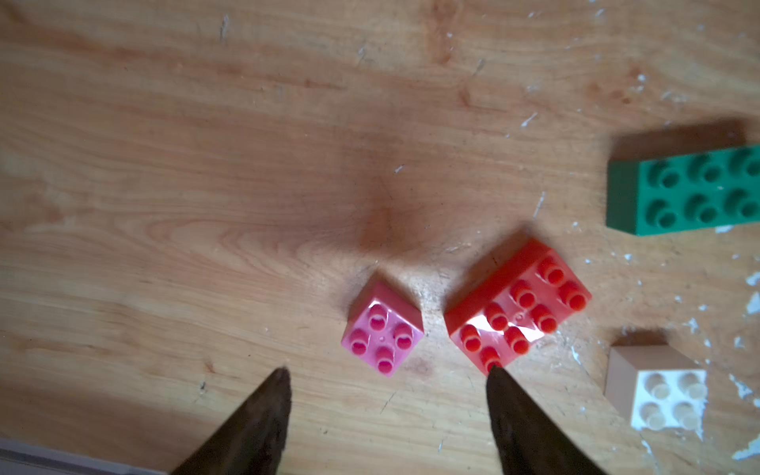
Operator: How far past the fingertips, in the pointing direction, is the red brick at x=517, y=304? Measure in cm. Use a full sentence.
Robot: Measured along the approach axis, the fingertips are short of the red brick at x=517, y=304 by 3.5 cm.
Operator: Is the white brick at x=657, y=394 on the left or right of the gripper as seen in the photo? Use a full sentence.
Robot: In this image, the white brick at x=657, y=394 sits on the gripper's right.
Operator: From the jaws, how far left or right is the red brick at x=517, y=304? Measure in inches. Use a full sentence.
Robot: The TCP must translate sideways to align with the red brick at x=517, y=304, by 2.5 in right.
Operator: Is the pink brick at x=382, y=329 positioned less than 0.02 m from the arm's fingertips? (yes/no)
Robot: no
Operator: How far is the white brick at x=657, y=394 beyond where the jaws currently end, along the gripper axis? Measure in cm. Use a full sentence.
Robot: The along-axis distance from the fingertips to the white brick at x=657, y=394 works out to 2.0 cm.
